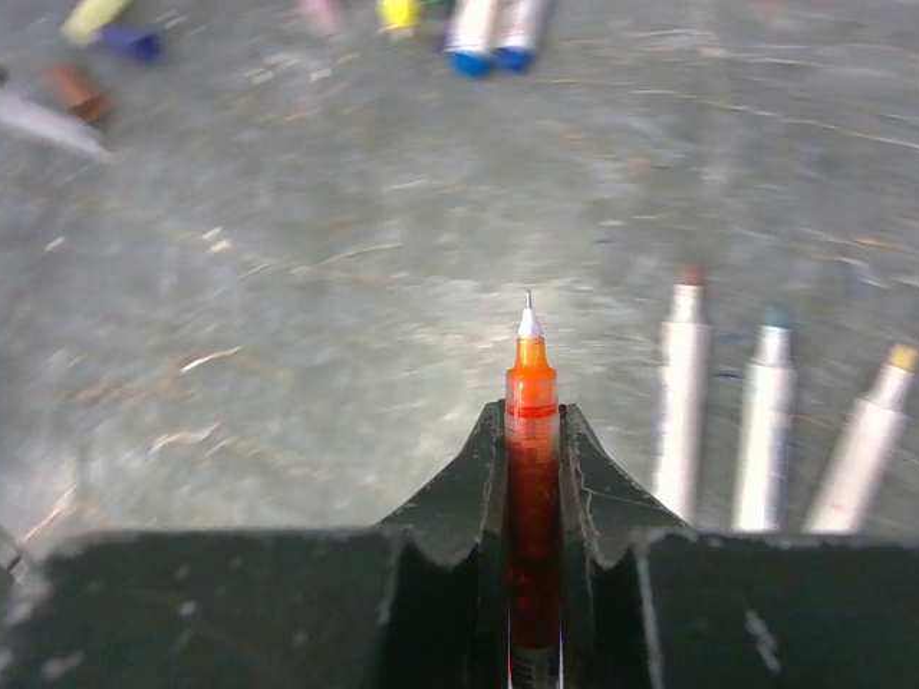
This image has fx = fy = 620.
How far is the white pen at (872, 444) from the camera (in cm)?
19.1
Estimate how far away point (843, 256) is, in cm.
20.5
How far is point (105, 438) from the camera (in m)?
0.31
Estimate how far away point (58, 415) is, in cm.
32.3
